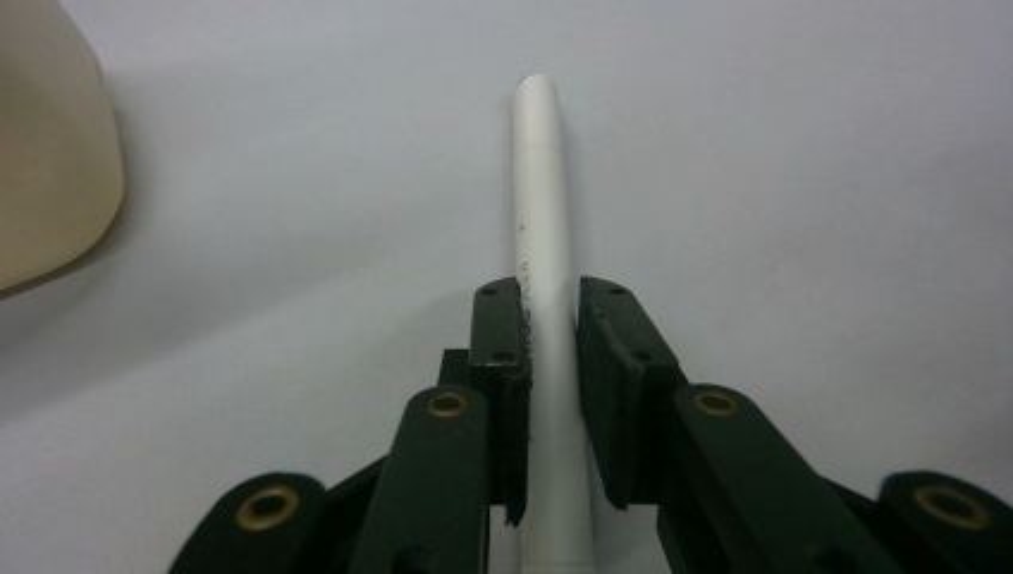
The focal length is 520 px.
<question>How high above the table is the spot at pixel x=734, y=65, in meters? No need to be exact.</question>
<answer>0.00 m</answer>
